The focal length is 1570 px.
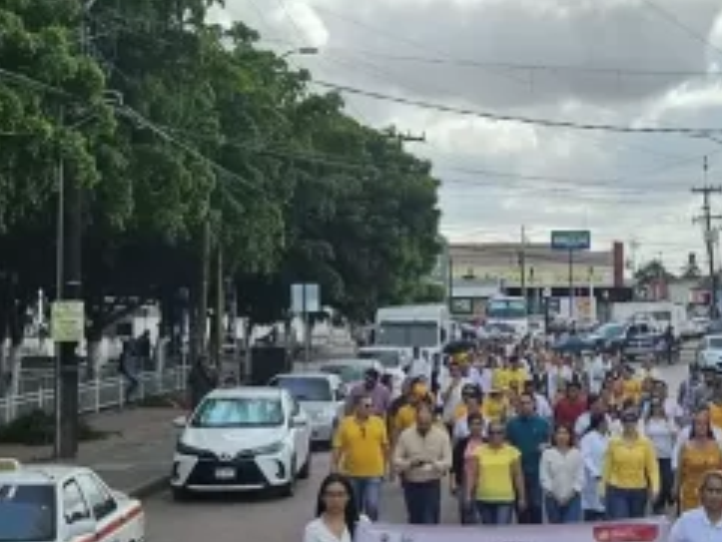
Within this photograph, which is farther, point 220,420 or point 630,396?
point 220,420

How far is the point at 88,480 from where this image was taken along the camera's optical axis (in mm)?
13189

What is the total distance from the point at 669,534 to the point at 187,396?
1418 inches

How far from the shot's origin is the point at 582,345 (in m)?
63.7

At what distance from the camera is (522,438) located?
52.3ft

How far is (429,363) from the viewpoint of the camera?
42320 mm

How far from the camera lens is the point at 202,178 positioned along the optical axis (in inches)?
1294

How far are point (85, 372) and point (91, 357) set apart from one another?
45cm

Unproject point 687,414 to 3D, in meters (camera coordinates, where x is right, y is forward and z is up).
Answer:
(4.18, 19.79, -1.85)

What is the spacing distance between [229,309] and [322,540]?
176 ft

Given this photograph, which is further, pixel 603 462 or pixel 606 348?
pixel 606 348

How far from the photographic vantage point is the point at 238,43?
4517 centimetres

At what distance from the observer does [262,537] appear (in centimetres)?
1800

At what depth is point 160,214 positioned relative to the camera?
102 ft

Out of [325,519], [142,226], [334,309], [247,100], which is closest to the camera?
[325,519]

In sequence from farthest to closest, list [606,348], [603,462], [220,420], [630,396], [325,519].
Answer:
[606,348], [220,420], [630,396], [603,462], [325,519]

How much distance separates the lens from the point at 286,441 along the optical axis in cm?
2231

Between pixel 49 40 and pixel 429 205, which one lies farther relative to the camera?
pixel 429 205

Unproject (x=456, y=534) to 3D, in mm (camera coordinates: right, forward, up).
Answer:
(551, 9016, -1519)

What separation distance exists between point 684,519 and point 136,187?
933 inches

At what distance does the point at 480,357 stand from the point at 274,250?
15.6 metres

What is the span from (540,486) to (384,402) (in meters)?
8.14

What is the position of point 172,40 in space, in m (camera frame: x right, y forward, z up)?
(-3.86, 33.47, 4.78)
